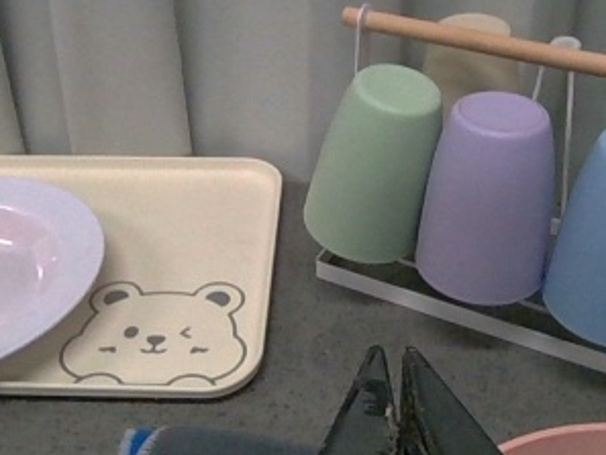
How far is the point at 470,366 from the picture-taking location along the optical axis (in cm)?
50.4

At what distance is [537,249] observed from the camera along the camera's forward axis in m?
0.454

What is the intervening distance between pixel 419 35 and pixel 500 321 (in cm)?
19.0

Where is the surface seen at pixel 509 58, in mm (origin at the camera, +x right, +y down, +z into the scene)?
(127, -105, 498)

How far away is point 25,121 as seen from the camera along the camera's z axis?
0.700 m

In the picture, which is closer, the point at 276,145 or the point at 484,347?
the point at 484,347

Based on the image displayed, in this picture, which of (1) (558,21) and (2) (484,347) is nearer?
(2) (484,347)

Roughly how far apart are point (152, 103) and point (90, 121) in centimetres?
5.5

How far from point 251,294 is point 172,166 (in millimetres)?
186

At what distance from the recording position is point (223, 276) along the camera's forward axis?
0.578 metres

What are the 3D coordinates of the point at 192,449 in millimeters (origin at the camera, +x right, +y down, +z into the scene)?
(-56, 113, 421)

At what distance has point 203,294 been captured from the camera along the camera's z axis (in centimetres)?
56.1

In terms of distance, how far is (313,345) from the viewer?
0.520 m

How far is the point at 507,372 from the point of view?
498 millimetres

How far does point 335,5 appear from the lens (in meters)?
0.596

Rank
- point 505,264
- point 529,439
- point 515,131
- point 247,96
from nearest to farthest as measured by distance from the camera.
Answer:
point 529,439 → point 515,131 → point 505,264 → point 247,96

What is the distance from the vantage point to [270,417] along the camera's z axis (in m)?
0.471

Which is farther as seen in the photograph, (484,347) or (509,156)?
(484,347)

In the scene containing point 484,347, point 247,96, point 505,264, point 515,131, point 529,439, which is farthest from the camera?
point 247,96

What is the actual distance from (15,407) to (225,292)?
0.154 m

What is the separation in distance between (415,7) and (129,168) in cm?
27.5

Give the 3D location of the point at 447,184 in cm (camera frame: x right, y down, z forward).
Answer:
(7.9, -2.4, 44.5)

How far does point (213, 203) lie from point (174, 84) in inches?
3.99
